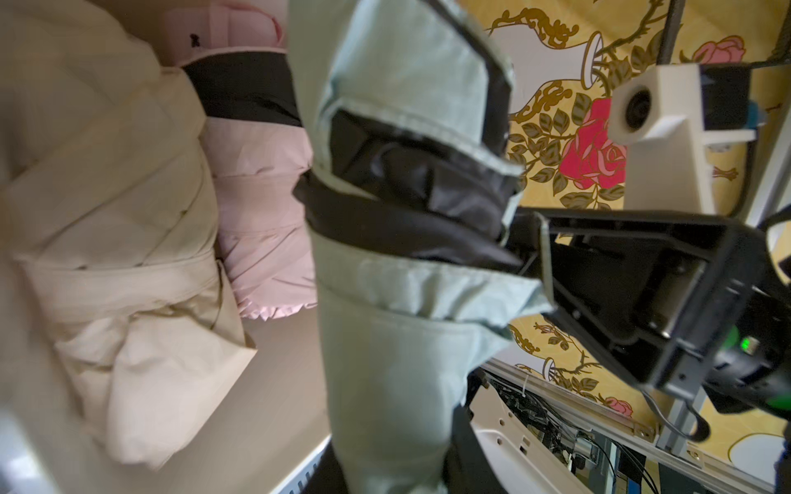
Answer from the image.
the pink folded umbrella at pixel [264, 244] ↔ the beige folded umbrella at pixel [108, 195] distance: 65mm
